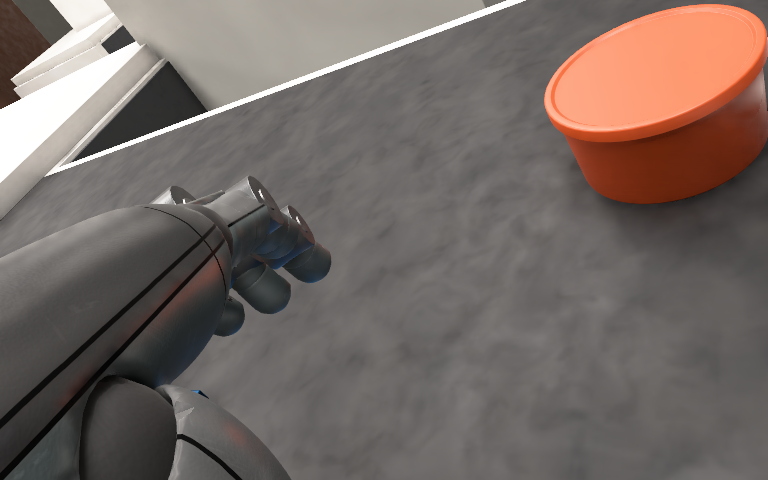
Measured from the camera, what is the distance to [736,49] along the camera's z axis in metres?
0.379

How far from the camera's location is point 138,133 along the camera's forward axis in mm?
1479

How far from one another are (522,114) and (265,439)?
0.350 metres

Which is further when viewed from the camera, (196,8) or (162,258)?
(196,8)

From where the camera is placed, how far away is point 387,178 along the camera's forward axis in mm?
610

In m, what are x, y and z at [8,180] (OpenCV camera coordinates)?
(-0.727, -0.115, 1.240)

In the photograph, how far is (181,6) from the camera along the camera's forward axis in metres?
1.459

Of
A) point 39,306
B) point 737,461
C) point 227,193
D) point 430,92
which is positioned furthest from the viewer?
point 430,92

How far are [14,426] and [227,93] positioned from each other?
1.626 metres

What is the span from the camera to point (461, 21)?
804 millimetres

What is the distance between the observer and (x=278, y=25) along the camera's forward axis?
1419 mm

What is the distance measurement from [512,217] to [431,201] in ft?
0.293

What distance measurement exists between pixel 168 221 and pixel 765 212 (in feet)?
1.172

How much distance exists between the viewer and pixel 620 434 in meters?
0.315

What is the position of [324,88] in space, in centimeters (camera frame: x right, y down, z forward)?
(-8.1, -20.6, 87.2)

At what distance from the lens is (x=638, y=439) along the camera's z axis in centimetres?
30.9

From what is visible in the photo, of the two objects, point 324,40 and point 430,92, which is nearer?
point 430,92

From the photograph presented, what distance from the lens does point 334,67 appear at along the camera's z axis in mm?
914

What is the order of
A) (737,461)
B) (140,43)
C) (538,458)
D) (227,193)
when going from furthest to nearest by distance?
(140,43) → (538,458) → (737,461) → (227,193)

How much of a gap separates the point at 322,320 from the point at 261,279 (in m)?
0.265

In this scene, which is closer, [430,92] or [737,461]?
[737,461]

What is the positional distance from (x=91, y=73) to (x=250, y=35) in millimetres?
486

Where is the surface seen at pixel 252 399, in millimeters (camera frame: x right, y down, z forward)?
(-97, 117, 472)
